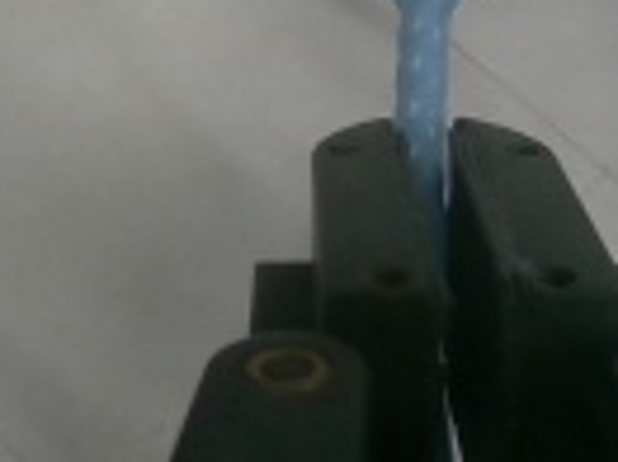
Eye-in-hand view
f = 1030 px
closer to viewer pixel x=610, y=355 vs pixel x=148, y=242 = Pixel x=610, y=355.
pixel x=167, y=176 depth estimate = 15.9 cm.
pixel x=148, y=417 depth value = 16.1 cm.
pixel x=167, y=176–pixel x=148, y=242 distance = 1.1 cm.
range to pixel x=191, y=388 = 16.0 cm.
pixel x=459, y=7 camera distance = 15.4 cm.
